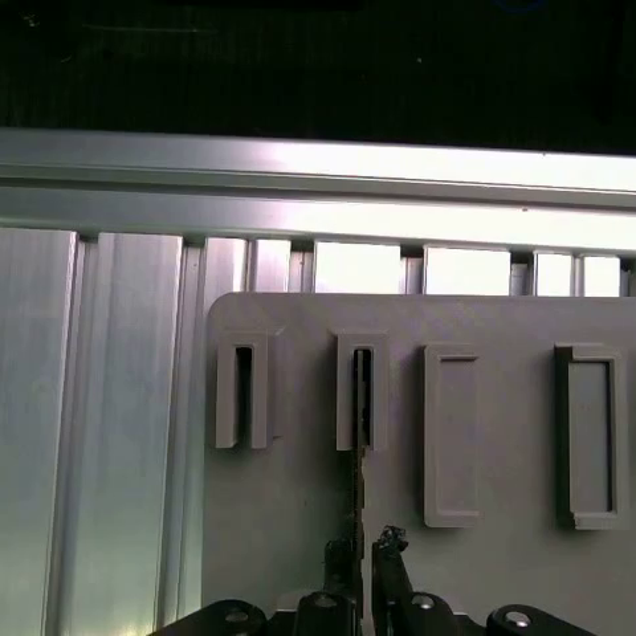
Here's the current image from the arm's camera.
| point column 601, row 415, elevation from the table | 1.6 cm. |
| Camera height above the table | 18.6 cm. |
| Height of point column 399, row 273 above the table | 0.0 cm. |
